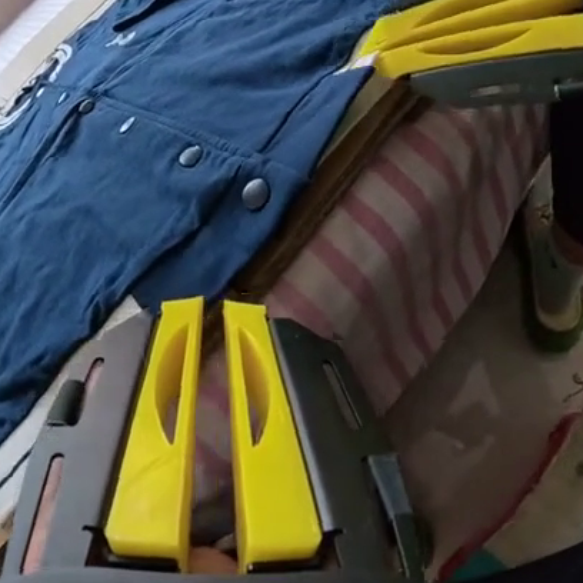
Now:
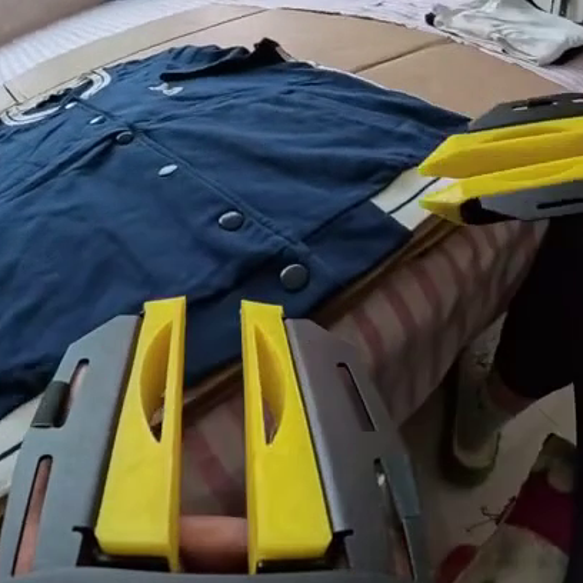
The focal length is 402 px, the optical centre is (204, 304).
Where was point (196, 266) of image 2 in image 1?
[163, 215]
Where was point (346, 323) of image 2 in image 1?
[339, 220]
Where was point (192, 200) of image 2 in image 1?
[152, 148]
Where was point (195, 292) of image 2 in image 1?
[164, 243]
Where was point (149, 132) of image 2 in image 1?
[107, 91]
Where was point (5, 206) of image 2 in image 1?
[1, 215]
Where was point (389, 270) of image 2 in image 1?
[370, 149]
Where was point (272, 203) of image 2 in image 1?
[228, 121]
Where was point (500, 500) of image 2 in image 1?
out of view
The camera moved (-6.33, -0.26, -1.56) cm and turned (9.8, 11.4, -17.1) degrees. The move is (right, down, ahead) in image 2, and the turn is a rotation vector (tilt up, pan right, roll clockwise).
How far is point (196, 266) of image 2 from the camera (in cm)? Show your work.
In image 1: (163, 215)
Lens distortion: small
With the camera's turn undone = (163, 215) rotated by (-9.8, -11.4, 17.1) degrees = (101, 262)
Shift in x = 101 - 196 = -95 px
Pixels from centre = 101 - 204 = -103 px
Depth = (focal length × move right - pixels from centre × move ahead) / shift = (402 × (-6.33) - (-103) × (-1.56)) / (-95) = (-2544.66 - 160.68) / (-95) = -2705.34 / (-95) = 28.5 cm
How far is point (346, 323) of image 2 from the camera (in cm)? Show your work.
In image 1: (339, 220)
Lens distortion: small
With the camera's turn undone = (339, 220) rotated by (-9.8, -11.4, 17.1) degrees = (262, 321)
Shift in x = 262 - 346 = -84 px
Pixels from centre = 262 - 204 = 58 px
Depth = (focal length × move right - pixels from centre × move ahead) / shift = (402 × (-6.33) - 58 × (-1.56)) / (-84) = (-2544.66 - (-90.48)) / (-84) = -2454.18 / (-84) = 29.2 cm
